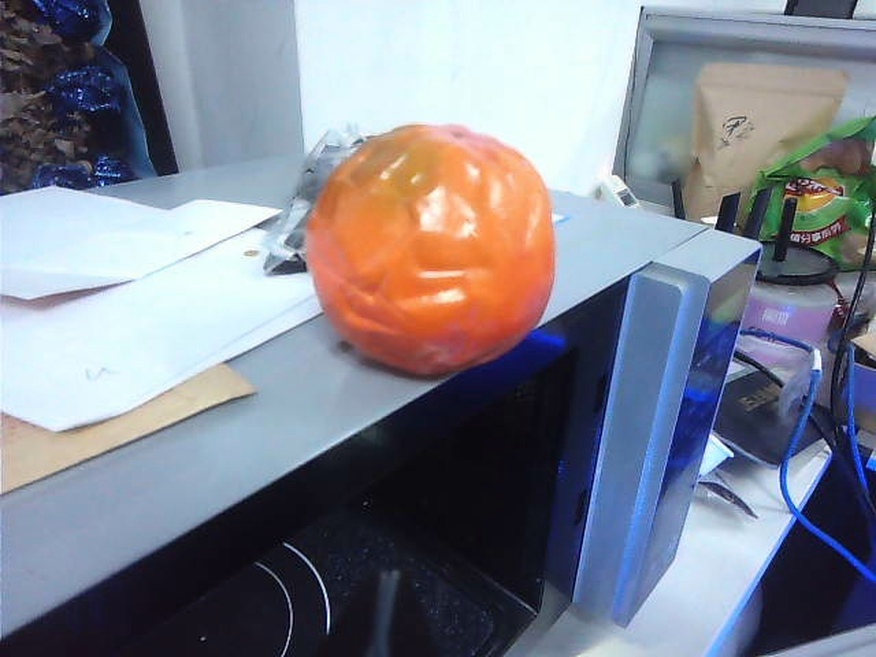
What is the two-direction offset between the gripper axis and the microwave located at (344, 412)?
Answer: Left 0.02 metres, down 0.03 metres.
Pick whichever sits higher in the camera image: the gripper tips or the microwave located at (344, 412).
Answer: The microwave located at (344, 412).
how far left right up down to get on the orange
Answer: Right 0.00 metres, up 0.02 metres.
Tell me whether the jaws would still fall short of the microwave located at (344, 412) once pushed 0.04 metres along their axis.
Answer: Yep.
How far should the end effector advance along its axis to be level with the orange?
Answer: 0.09 metres.
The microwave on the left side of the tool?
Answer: Yep.
